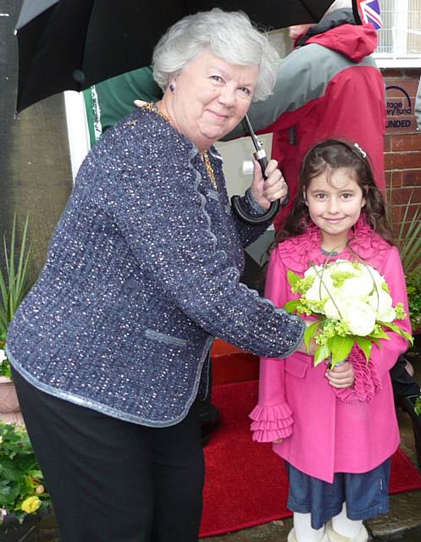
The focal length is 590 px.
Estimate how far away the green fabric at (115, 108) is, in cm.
204.7
